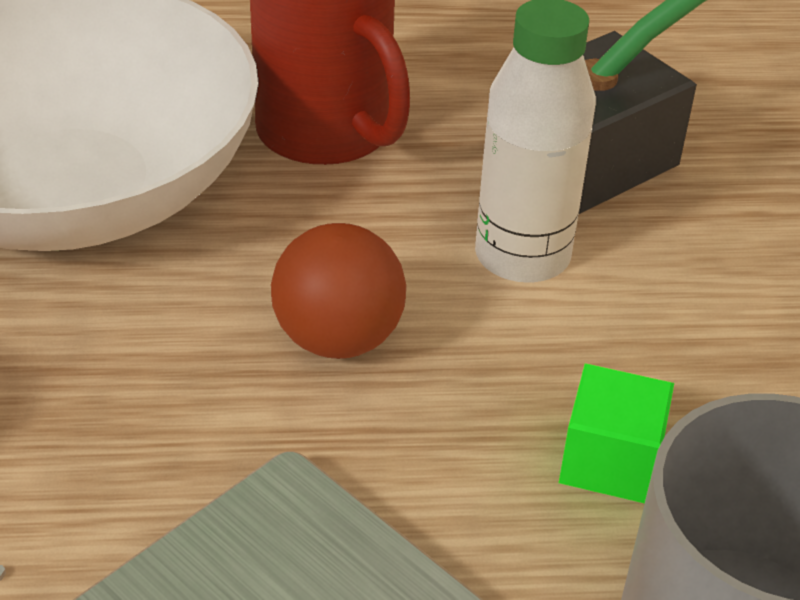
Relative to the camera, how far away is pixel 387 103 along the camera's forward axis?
0.69 meters

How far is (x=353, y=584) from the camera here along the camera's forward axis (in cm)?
49.1

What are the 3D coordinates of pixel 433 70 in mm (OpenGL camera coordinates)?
(18, 125, -754)

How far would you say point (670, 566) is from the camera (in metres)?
0.43

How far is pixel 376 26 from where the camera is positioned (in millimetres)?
629

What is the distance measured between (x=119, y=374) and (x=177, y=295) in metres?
0.05

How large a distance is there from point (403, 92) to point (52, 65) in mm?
197

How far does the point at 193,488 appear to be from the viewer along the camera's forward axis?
53.6cm

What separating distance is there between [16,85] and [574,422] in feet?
1.16

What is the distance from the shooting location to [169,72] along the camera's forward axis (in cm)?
70.2

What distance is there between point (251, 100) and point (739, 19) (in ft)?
1.07

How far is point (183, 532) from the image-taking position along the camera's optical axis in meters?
0.51

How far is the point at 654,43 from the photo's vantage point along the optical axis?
782 mm

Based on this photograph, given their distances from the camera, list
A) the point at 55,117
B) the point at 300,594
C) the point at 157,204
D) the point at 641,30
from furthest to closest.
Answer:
the point at 55,117 > the point at 641,30 > the point at 157,204 > the point at 300,594

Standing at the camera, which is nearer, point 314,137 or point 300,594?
point 300,594

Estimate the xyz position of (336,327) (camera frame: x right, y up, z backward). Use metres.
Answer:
(-0.025, -0.011, -0.556)
